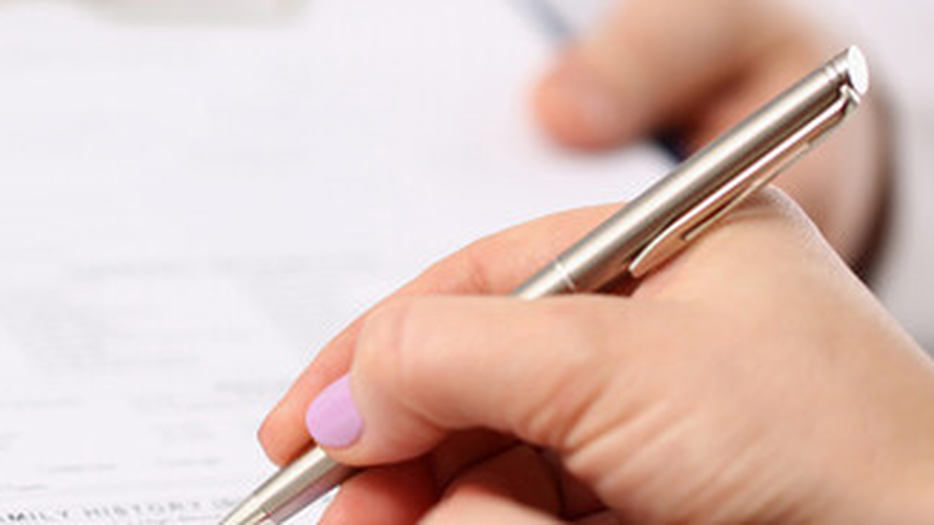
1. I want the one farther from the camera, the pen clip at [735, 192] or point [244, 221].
I think point [244, 221].
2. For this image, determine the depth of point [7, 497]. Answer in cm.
Estimated at 45.0 cm.
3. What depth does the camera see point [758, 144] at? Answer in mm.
The camera is 394 mm from point [758, 144].
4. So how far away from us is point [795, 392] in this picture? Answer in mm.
Roughly 379 mm.
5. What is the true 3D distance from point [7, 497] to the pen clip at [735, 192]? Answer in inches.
About 4.9 in, straight-line.
